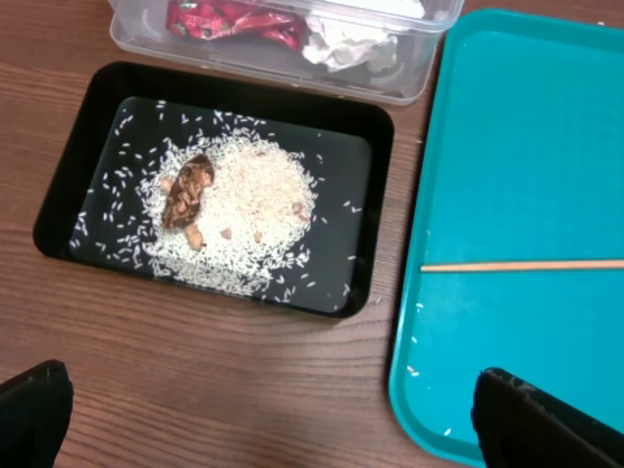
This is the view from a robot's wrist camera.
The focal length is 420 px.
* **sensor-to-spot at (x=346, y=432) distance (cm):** 32.6
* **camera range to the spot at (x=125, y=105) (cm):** 39.1
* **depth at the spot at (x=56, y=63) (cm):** 40.4
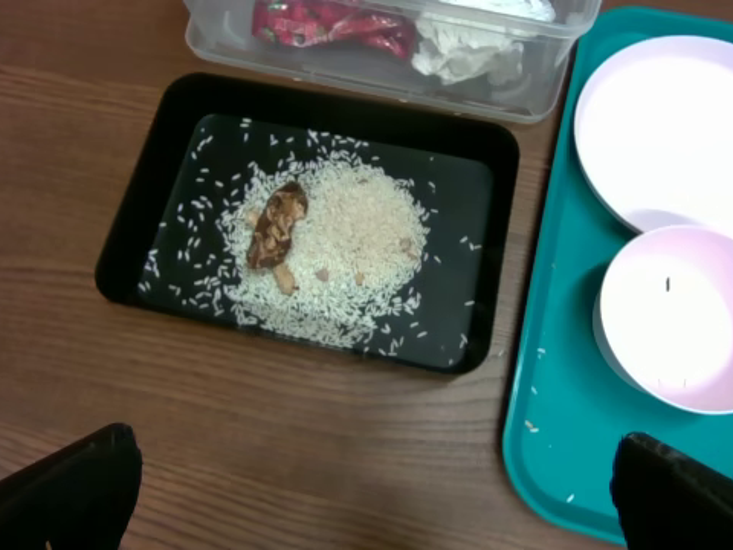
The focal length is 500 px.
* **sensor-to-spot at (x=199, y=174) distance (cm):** 39.6
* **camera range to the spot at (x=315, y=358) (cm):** 35.3
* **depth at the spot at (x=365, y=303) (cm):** 36.0
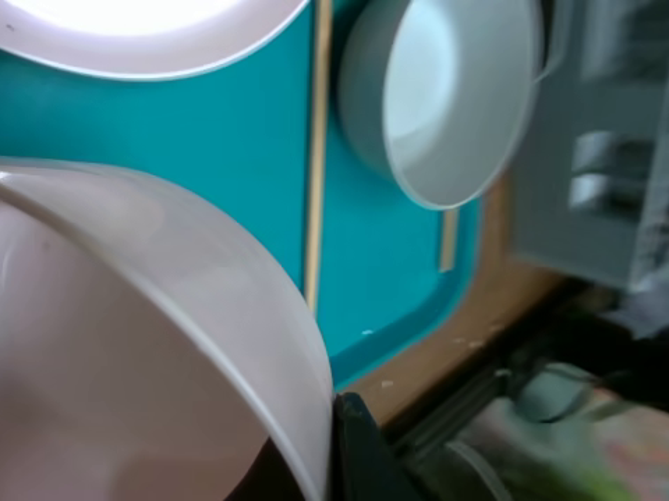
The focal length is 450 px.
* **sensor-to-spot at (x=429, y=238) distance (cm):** 32.1
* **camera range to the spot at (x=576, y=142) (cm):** 31.0
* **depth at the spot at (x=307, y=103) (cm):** 22.0
